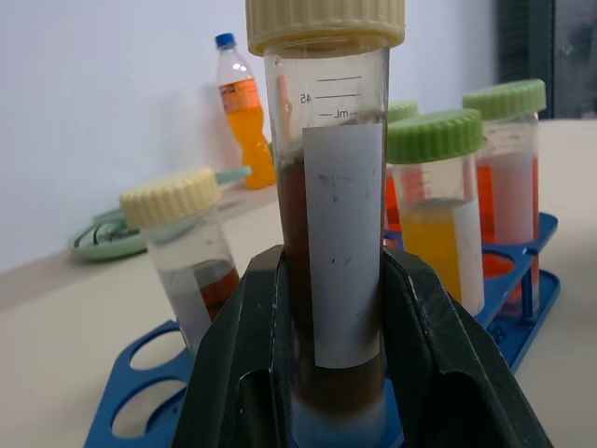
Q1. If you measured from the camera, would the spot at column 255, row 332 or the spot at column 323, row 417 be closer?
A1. The spot at column 255, row 332 is closest.

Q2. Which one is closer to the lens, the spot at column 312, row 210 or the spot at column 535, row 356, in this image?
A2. the spot at column 312, row 210

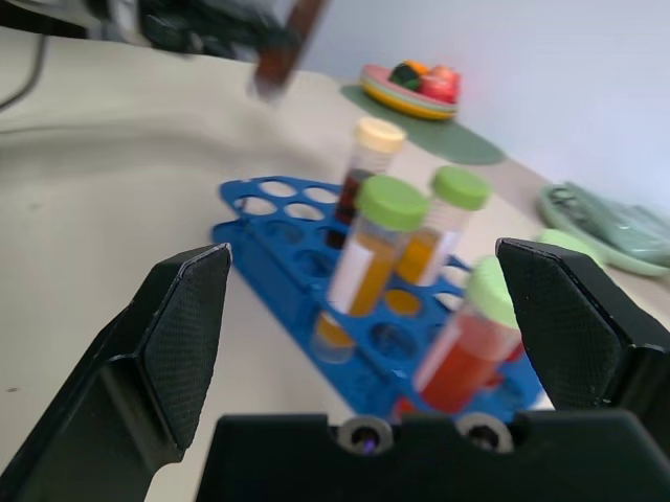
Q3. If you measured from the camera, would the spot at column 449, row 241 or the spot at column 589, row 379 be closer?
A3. The spot at column 589, row 379 is closest.

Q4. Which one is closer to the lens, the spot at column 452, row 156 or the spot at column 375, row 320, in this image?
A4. the spot at column 375, row 320

